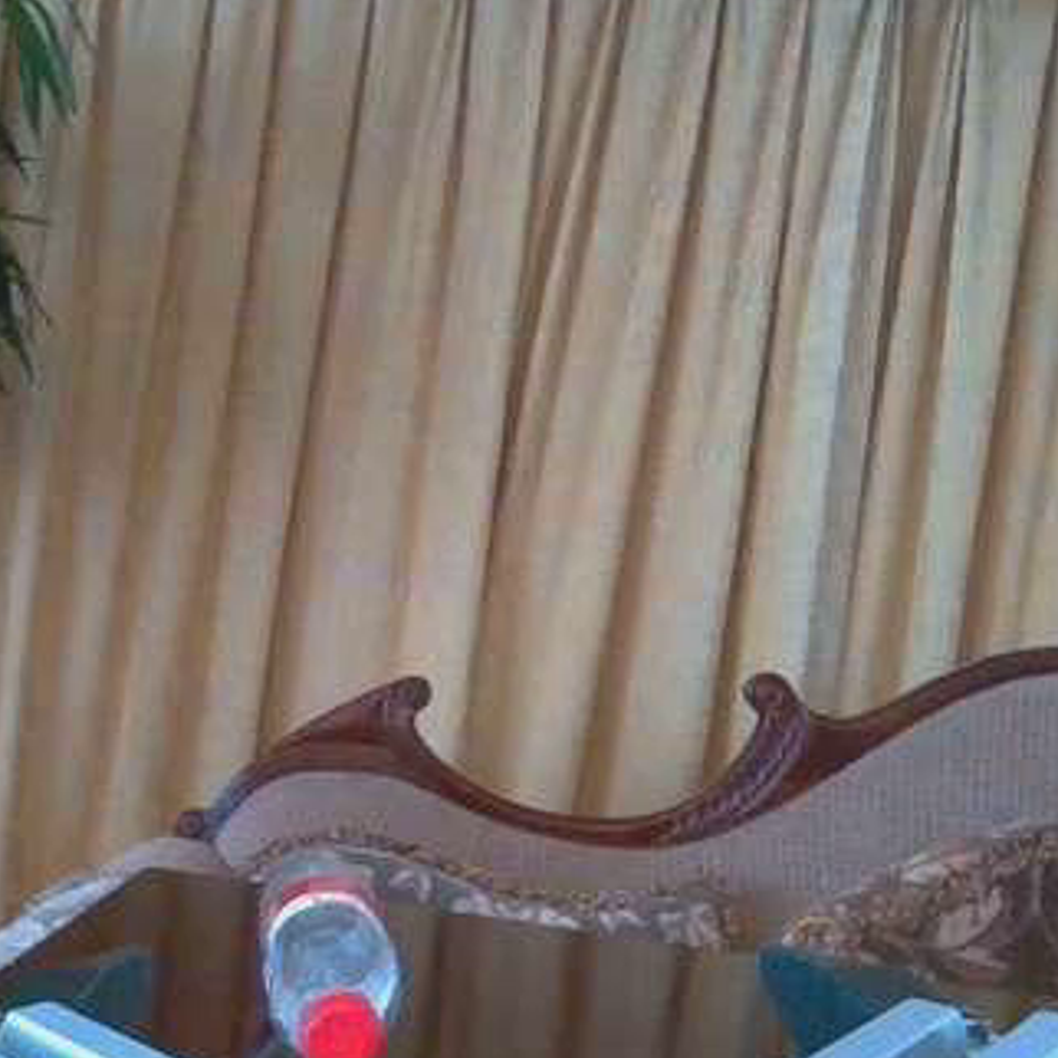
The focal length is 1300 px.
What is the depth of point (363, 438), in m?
2.567
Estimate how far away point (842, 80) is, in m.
2.459
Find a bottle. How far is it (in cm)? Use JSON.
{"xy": [333, 974], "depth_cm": 56.8}
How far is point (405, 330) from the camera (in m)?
2.556
